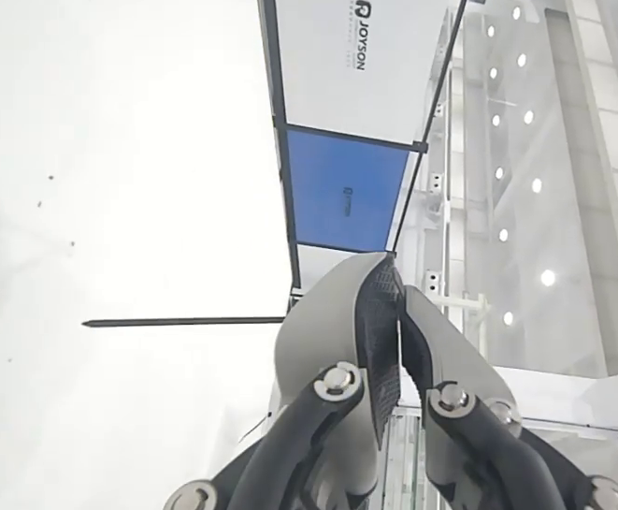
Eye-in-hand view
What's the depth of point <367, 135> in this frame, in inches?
88.6 in.
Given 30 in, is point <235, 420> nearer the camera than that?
Yep.
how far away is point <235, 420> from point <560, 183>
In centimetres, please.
506.9 cm.
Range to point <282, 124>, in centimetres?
230.3 cm.
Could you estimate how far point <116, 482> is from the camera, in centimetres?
26.9 cm.
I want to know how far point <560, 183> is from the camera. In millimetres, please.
4426 mm.
